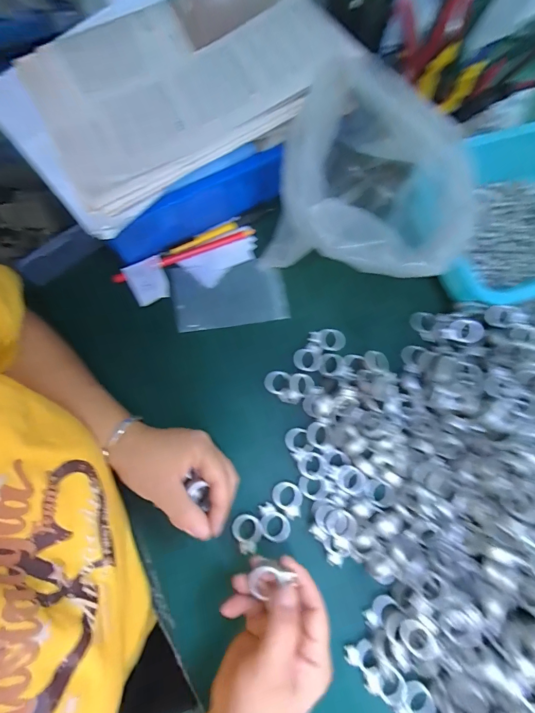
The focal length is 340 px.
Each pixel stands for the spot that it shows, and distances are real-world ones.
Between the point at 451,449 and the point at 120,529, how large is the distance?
0.32 m

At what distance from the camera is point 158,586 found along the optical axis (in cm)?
32.8

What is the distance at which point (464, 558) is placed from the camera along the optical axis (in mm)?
320

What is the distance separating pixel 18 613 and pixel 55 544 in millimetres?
44

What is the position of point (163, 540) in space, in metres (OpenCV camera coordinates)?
(-0.104, 0.185, 0.347)

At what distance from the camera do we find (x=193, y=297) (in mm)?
409

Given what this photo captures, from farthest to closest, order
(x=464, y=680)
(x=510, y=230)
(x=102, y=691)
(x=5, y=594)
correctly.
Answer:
(x=510, y=230)
(x=464, y=680)
(x=102, y=691)
(x=5, y=594)

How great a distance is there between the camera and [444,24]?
34.0 cm

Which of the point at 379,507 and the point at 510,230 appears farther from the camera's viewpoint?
the point at 510,230

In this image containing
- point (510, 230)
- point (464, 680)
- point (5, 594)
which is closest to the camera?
point (5, 594)

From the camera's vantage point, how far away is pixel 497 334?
387 mm

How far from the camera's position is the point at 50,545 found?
0.22 meters

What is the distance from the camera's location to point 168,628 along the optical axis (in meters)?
0.32

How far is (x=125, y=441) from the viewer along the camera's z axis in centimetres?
29.3

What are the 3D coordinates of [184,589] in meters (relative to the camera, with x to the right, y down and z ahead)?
(-0.081, 0.229, 0.338)

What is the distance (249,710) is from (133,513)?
17.8 cm

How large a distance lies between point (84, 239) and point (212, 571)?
0.38 meters

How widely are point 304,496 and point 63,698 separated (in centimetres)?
22.3

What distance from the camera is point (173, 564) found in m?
0.34

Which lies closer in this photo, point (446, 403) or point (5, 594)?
point (5, 594)

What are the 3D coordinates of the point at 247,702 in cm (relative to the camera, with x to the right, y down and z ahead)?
(-1.3, 22.3, 22.2)

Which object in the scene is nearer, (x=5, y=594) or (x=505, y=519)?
(x=5, y=594)

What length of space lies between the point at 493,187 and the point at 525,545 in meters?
0.41
